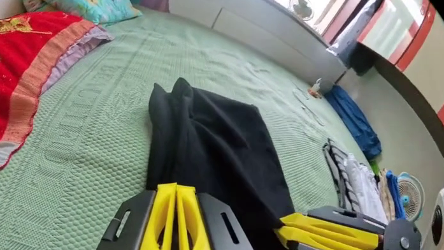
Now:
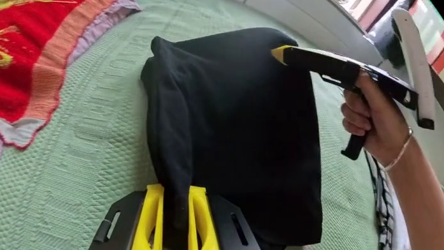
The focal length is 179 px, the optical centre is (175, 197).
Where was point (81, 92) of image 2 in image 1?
[51, 119]
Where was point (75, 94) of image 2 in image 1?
[46, 121]
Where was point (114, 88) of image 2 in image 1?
[80, 115]
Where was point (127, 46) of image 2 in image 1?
[95, 76]
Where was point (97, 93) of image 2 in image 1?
[65, 120]
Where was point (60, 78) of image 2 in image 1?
[34, 106]
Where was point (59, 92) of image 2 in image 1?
[33, 119]
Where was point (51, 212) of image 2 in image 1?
[23, 224]
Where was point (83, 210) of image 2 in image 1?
[50, 222]
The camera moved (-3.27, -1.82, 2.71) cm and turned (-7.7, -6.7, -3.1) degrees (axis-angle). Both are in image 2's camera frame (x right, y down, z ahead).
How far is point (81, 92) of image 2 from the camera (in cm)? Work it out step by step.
Same point in image 1: (51, 119)
Lens distortion: too large to triangulate
Estimated depth ≈ 22.6 cm
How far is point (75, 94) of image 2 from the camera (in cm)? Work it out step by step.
Same point in image 1: (46, 121)
Lens distortion: too large to triangulate
Estimated depth ≈ 22.3 cm
